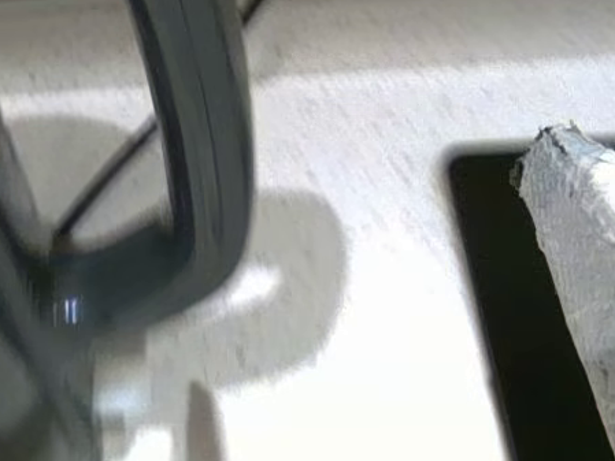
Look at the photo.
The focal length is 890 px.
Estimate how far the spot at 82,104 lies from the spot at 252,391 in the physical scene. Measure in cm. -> ~16.5 centimetres
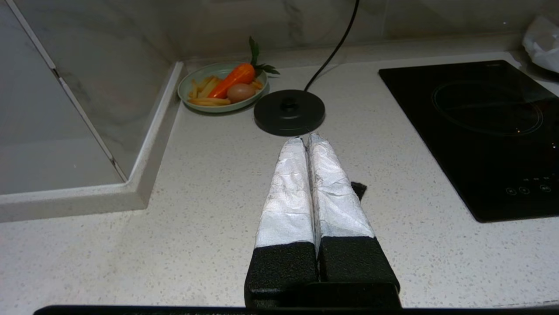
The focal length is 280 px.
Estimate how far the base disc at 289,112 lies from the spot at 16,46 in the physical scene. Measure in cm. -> ~38.4 centimetres
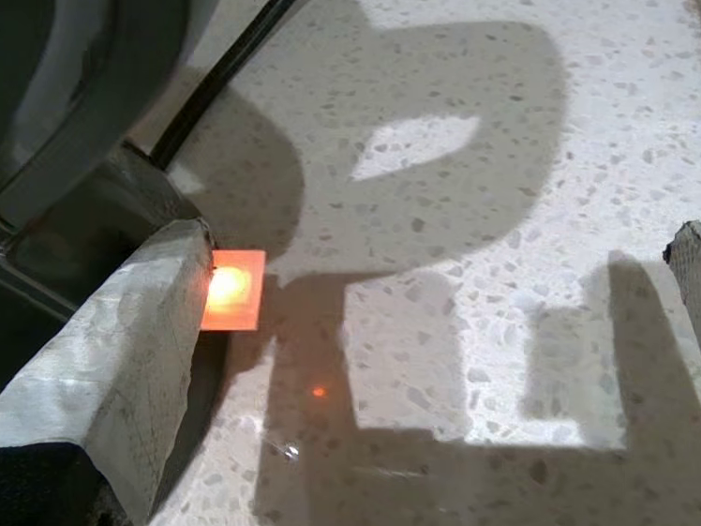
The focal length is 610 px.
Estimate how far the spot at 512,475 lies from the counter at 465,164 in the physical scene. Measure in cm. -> ~8.7 centimetres
